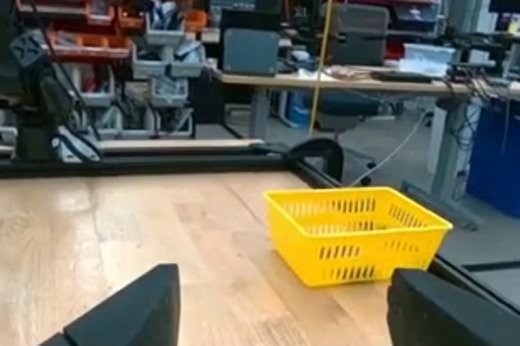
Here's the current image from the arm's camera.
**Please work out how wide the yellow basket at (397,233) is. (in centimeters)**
16.0 cm

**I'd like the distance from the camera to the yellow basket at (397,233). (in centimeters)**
48.3 cm

